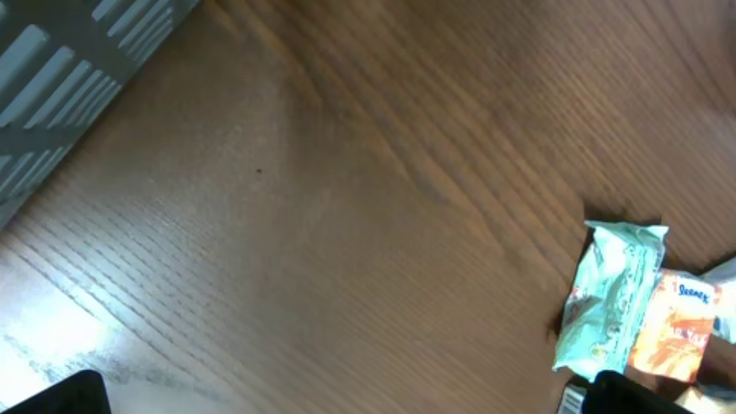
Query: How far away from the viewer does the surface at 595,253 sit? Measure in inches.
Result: About 13.6 in.
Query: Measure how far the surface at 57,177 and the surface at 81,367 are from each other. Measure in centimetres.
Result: About 11.1 cm.
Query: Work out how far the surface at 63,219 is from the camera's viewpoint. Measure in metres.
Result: About 0.266 m.
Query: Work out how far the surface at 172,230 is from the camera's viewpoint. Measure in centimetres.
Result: About 28.3 cm.
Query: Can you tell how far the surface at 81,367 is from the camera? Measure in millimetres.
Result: About 275 mm.
